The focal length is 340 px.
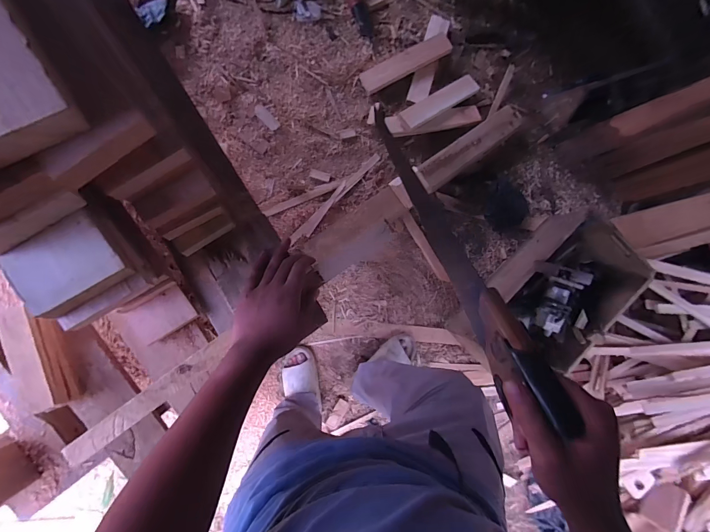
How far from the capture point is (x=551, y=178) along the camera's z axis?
4.890 feet

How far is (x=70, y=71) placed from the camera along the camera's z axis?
0.858ft

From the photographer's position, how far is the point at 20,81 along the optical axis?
231 mm

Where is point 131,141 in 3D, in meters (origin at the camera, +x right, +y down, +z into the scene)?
(-0.186, -0.103, 0.283)

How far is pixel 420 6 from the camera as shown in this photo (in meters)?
1.45

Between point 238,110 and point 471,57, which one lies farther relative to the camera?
point 471,57

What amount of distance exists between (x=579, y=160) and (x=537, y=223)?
1.229 feet

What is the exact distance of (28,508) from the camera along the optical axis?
470mm

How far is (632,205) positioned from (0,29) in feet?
6.50

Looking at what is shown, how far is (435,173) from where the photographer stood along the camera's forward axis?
1318mm

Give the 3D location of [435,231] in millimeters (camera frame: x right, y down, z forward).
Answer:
(330, -140, 1399)

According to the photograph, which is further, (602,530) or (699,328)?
(699,328)

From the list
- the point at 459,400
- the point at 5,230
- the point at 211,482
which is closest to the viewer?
the point at 5,230

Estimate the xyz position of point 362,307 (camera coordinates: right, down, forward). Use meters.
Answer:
(0.030, 0.156, 1.296)

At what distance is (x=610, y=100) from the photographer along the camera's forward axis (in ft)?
4.46

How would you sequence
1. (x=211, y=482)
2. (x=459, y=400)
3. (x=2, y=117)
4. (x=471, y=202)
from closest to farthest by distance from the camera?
(x=2, y=117) → (x=211, y=482) → (x=459, y=400) → (x=471, y=202)

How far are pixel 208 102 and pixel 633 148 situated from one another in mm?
1685

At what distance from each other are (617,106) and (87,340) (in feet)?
6.16

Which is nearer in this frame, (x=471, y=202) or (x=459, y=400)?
(x=459, y=400)

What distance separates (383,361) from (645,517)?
1077 mm

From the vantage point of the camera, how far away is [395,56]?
138.7 centimetres

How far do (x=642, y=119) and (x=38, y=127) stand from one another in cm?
172.4

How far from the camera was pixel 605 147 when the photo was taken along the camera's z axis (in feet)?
4.71
